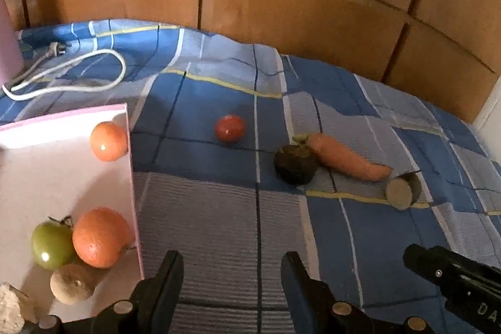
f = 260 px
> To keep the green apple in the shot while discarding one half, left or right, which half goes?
Right.
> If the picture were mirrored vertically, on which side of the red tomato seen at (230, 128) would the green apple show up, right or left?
Left.
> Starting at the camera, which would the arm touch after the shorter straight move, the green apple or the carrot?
The green apple.
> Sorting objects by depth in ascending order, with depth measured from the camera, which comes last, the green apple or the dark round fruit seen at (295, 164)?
The dark round fruit.
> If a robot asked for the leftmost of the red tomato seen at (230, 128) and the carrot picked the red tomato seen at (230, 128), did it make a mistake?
No.
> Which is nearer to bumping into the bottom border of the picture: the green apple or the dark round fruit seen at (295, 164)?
The green apple.
